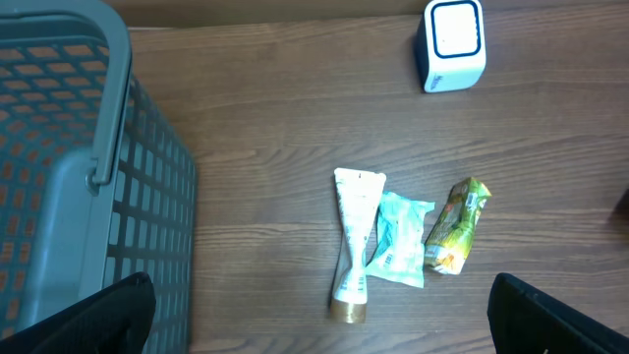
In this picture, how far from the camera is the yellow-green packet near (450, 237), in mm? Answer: 423 mm
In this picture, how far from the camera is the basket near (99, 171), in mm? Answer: 224 mm
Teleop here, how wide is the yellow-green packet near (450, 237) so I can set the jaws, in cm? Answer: 5.5 cm
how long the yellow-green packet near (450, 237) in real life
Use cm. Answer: 13.6 cm
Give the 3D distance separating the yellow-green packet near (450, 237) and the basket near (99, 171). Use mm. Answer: 396 mm
